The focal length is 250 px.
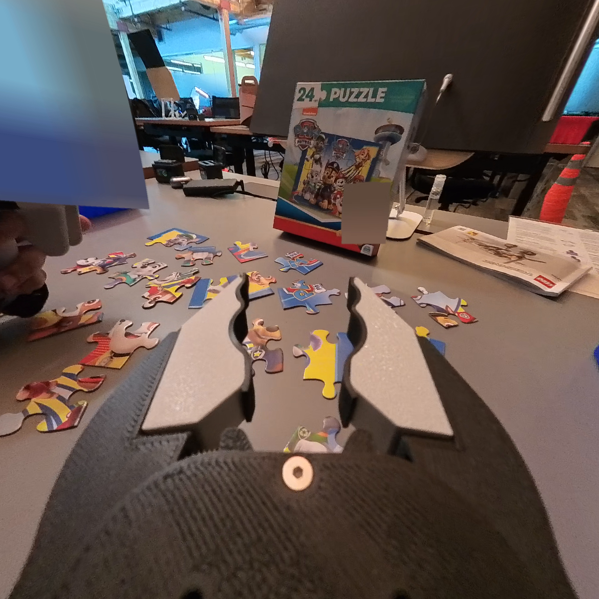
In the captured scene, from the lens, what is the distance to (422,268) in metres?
0.36

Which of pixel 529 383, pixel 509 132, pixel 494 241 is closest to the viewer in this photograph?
pixel 529 383

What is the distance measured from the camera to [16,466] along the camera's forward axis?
0.16 metres

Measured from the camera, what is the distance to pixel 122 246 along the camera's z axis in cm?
40.4

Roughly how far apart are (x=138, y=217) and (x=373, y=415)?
595 mm

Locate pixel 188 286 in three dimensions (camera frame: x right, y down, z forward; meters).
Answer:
(-0.139, -0.016, 0.315)

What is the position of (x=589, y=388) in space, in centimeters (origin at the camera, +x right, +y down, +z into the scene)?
(24.1, 7.4, 20.8)

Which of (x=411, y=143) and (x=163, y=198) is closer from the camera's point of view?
(x=411, y=143)

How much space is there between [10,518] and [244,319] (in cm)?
17.6

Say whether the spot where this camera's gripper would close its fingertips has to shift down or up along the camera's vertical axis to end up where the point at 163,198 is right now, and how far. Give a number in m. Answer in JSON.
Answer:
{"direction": "up", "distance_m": 0.233}

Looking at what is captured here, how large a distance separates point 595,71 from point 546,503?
695.2 centimetres

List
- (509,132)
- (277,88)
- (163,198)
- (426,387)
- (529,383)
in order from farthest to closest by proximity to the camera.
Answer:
1. (163,198)
2. (277,88)
3. (509,132)
4. (529,383)
5. (426,387)

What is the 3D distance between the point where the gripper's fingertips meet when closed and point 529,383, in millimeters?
220

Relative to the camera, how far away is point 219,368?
0.253 ft

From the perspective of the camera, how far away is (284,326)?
0.861ft

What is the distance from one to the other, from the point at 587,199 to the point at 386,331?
5.04 m

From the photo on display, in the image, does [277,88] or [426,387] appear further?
[277,88]

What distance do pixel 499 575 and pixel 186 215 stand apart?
59.6 cm

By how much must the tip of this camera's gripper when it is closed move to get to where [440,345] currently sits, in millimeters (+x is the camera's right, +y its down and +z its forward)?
(137, 59, 91)

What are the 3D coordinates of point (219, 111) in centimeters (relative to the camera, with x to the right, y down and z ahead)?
(-90.6, -214.0, 285.6)

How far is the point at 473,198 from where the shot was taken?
1.76m

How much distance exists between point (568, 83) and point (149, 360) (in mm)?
470

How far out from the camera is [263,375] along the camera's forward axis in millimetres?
214

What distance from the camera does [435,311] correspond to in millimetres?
288

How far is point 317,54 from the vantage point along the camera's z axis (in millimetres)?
412

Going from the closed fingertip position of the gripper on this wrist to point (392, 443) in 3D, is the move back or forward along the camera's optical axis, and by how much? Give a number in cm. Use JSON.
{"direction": "back", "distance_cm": 8.8}

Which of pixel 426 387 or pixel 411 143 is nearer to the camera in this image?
pixel 426 387
